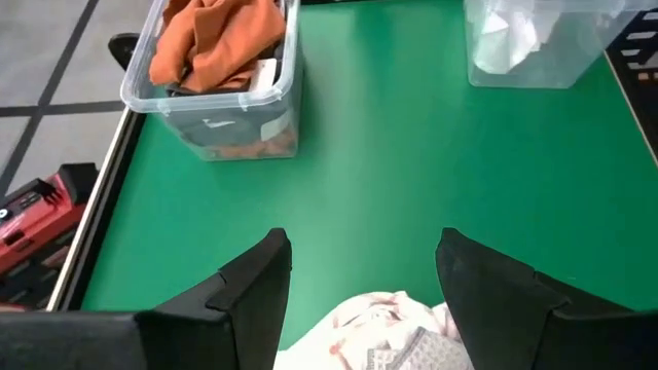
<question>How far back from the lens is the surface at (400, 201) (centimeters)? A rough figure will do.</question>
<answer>44</answer>
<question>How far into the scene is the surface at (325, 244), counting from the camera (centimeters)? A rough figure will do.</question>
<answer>42</answer>
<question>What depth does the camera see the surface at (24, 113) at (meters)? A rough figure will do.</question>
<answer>1.85</answer>
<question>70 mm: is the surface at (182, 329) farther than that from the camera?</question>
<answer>Nope.</answer>
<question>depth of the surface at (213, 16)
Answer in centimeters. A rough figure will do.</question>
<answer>38</answer>
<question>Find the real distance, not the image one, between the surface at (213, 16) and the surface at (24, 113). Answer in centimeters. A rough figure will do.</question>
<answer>219</answer>
